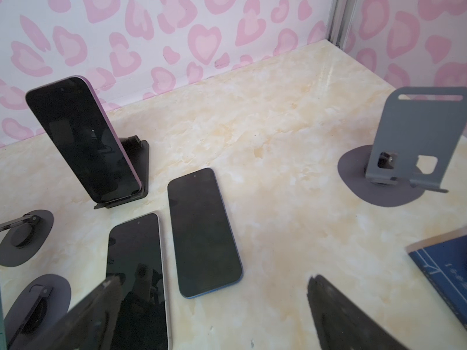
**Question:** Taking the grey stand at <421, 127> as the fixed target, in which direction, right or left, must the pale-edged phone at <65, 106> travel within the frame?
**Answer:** right

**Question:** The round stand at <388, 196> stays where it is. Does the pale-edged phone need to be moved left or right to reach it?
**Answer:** right

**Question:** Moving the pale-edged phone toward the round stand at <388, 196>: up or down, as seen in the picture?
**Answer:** down

